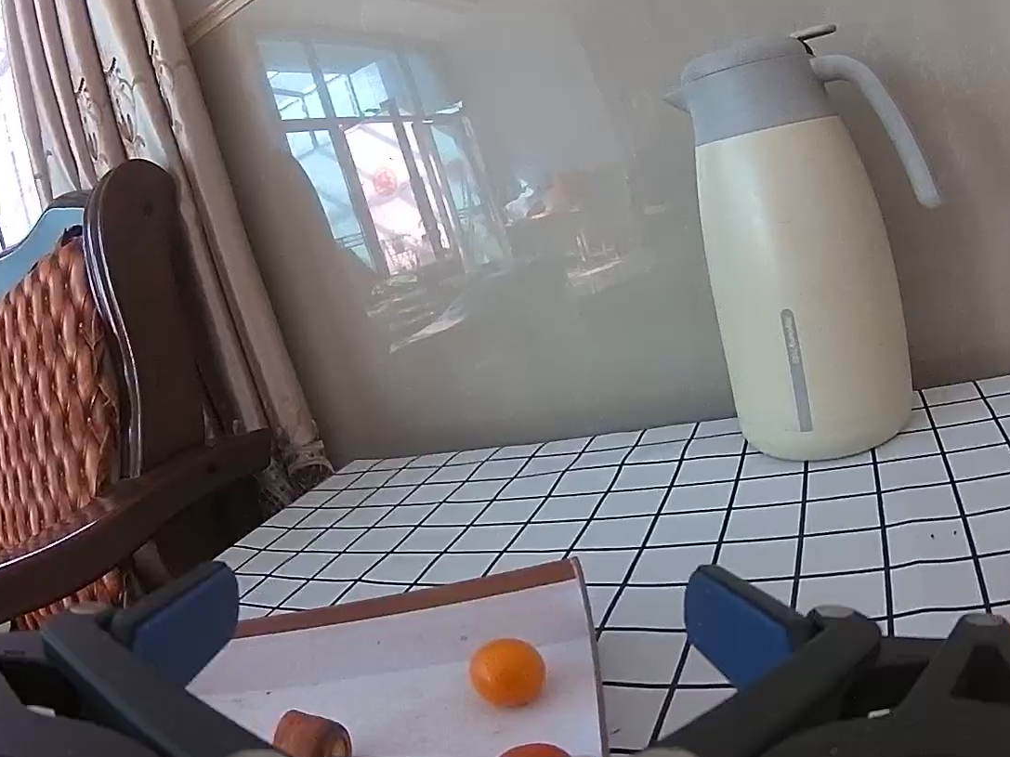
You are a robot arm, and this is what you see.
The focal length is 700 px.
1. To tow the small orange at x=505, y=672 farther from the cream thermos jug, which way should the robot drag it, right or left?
Left
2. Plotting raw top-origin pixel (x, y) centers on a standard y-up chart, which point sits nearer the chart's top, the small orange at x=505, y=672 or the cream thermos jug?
The small orange
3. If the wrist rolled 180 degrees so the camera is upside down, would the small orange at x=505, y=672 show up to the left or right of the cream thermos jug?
Right
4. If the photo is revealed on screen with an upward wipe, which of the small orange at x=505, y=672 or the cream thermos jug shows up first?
The small orange
